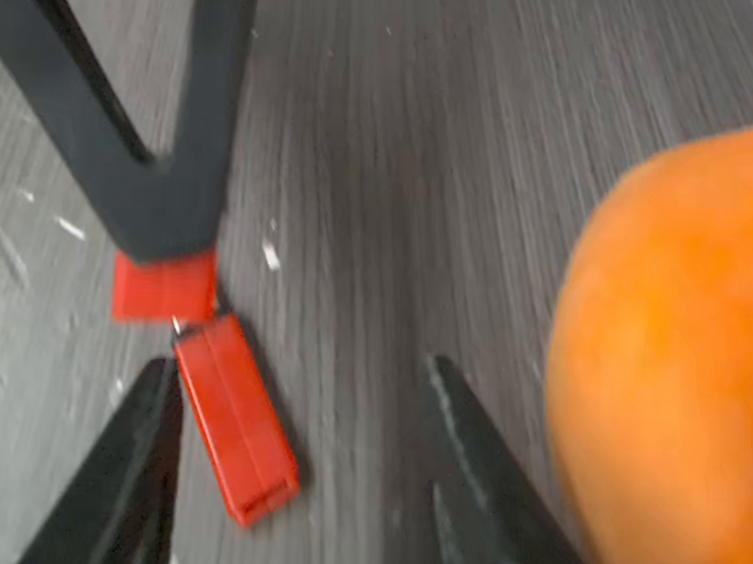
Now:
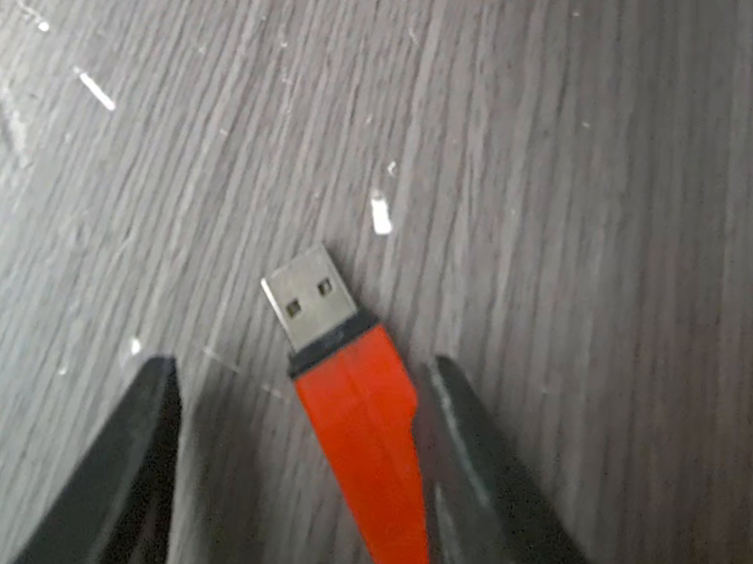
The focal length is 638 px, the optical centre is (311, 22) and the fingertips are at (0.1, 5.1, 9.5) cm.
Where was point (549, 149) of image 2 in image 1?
[373, 184]
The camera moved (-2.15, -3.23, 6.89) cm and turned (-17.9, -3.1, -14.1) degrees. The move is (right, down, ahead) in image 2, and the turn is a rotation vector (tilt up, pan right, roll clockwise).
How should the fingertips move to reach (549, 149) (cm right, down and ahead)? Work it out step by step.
Match in image 1: (373, 184)
Lens distortion: small
With the camera's turn undone = (373, 184) rotated by (17.9, 3.1, 14.1) degrees = (389, -2)
Disparity in x = 389 - 549 = -160 px
Pixels from centre = 389 - 311 = 78 px
Depth = (focal length * move right - pixels from centre * move ahead) / disparity = (638 * (-2.15) - 78 * 6.89) / (-160) = (-1371.7 - 537.42) / (-160) = -1909.12 / (-160) = 11.9 cm
Right of the camera: about 4.5 cm
Down from the camera: about 2.2 cm
From the fingertips = (right, down, depth) - fingertips = (4.5, 2.2, 11.9) - (0.1, 5.1, 9.5) = (4.4, -2.9, 2.4) cm
Between the fingers? no
